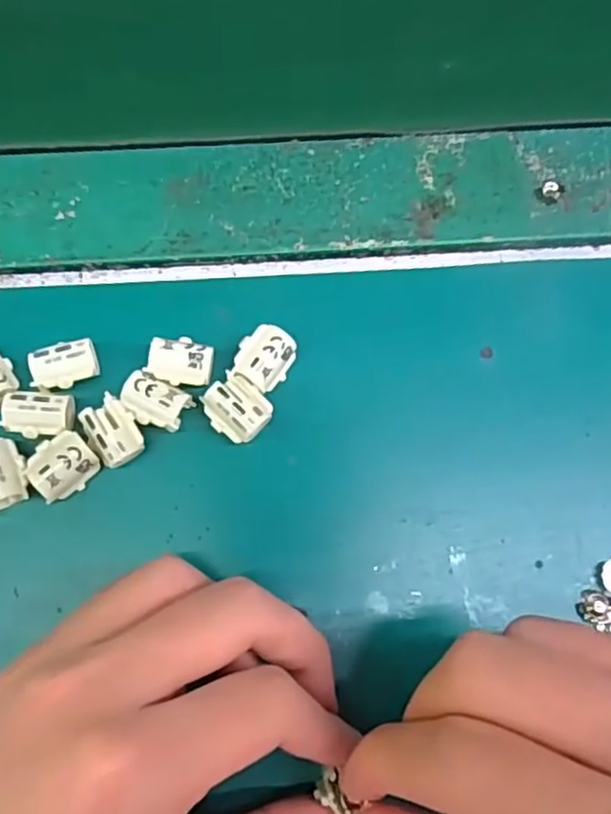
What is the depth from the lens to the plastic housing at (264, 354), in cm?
23.9
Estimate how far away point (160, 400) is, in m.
0.227
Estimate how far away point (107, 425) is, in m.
0.225
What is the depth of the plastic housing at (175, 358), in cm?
23.7
